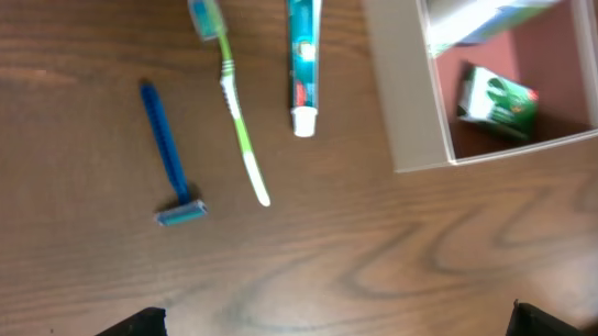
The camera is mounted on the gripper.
**Which side of the green-and-white Dettol soap pack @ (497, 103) do I nudge, left or right, so it ends up farther from the middle of the image?**
left

**Suppose the green-and-white Dettol soap pack stays put and the gripper edges right from the camera's view. Does the gap between them shrink?**
yes

